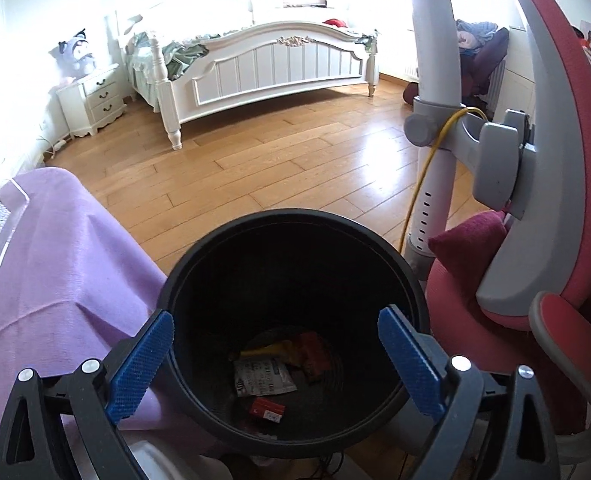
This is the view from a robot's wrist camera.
Quick one: the red carton at (x=314, y=353) nearer the lens than the grey pole at (x=436, y=59)?

no

how far is it the grey pole at (x=436, y=59) to the white packet at (x=263, y=379)
[centimeters] Leave out the unit.

59.6

Please report the distance between the lens and the spot at pixel (x=322, y=14). [centimeters] Leave out the unit.

267.3

